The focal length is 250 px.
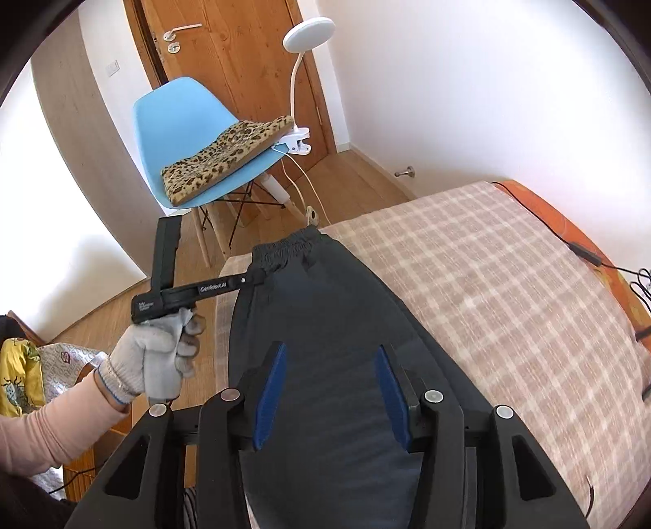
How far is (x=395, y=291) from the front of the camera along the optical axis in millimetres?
293

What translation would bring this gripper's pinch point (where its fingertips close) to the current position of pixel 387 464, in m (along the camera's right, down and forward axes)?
(0.049, 0.118, 0.038)

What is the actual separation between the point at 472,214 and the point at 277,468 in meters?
0.442

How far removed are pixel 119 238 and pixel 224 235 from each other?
747 millimetres

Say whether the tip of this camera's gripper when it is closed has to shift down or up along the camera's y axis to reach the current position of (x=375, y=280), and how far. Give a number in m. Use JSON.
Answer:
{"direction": "up", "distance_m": 0.038}

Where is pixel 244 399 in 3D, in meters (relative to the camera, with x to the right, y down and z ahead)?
(-0.028, 0.039, 0.073)

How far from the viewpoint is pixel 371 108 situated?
0.955m

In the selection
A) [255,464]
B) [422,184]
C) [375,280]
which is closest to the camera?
[255,464]

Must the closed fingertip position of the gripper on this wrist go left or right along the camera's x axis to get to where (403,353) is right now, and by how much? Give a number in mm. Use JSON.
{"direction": "right", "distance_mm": 73}

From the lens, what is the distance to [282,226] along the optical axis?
107.3cm

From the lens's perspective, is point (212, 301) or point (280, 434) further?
point (212, 301)

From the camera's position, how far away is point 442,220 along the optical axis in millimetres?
361

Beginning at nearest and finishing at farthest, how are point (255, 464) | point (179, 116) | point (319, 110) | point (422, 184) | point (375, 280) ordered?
point (255, 464), point (375, 280), point (179, 116), point (422, 184), point (319, 110)

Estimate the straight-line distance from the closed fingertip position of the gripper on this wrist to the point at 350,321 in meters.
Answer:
0.143

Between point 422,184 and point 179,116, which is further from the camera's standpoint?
point 422,184

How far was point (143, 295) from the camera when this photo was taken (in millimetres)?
203

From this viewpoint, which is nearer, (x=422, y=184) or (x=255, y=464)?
(x=255, y=464)

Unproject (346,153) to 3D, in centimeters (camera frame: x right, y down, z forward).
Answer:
(11.9, -83.0, 145.5)

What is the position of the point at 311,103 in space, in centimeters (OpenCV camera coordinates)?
(-9.6, -104.6, 118.7)

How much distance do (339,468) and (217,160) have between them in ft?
2.240

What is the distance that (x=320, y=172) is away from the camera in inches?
53.16

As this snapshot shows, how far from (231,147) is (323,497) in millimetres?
819

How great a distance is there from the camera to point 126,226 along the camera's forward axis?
0.961 meters

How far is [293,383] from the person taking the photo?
9.36 inches

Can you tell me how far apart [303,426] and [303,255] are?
222 millimetres

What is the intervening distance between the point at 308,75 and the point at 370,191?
2.667 ft

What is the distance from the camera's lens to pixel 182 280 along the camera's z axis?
102.1 cm
